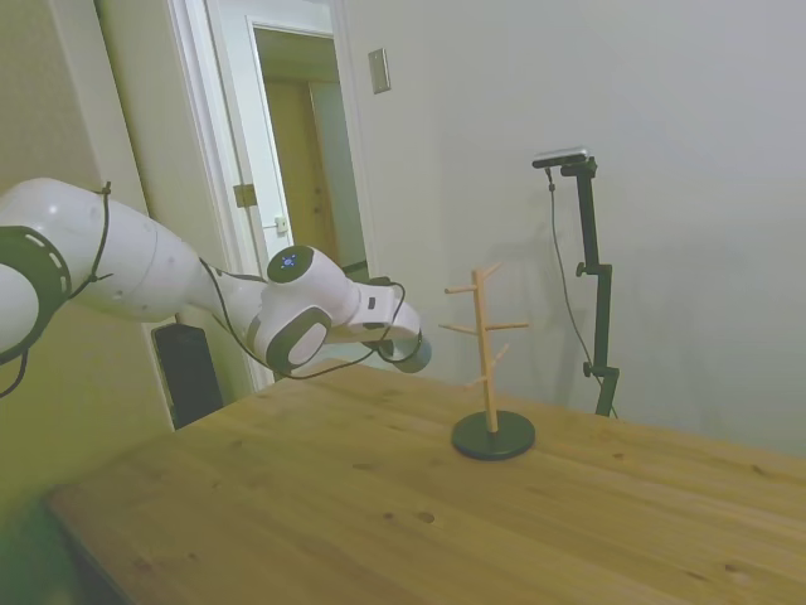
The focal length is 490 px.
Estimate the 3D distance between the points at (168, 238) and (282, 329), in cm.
20.5
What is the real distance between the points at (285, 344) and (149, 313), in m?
0.195
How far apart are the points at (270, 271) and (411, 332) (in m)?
0.258
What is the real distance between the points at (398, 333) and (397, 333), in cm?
0.2
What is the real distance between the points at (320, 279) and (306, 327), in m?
0.070
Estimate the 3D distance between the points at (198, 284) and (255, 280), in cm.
9.3
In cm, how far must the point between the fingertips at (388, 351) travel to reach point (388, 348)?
3.3
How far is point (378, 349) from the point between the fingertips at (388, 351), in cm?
4.0
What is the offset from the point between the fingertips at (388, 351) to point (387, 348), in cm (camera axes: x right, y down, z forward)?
-0.1, -0.9, -4.1
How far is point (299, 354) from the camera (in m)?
0.712
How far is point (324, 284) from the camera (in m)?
0.691
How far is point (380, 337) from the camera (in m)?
0.853
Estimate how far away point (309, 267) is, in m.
0.670
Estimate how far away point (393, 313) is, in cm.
78.0
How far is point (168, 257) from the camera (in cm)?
51.7
